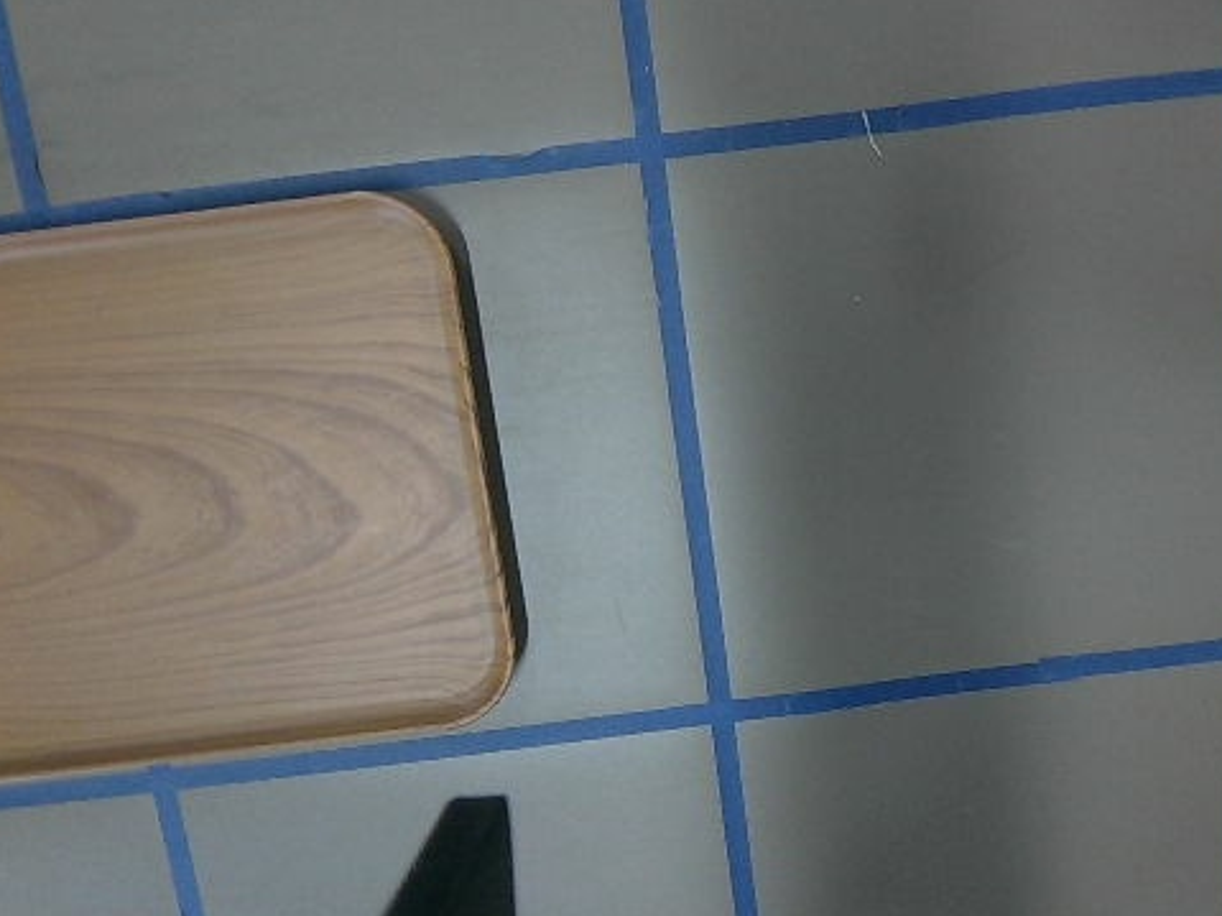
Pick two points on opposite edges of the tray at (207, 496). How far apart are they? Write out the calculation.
Physical size ≈ 22.5 cm
Opposite edges: (177, 214), (240, 749)
Size in the image = √((240 - 177)² + (749 - 214)²) = 539 px
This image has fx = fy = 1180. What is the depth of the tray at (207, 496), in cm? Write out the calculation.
Distance from the camera = focal length × physical size / size in the image = 1180 × 22.5 / 539 = 49.3 cm
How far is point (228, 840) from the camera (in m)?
0.51
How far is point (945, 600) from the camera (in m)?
0.50
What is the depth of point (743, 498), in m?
0.49
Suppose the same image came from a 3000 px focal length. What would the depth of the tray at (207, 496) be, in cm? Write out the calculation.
Distance from the camera = focal length × physical size / size in the image = 3000 × 22.5 / 539 = 125.2 cm
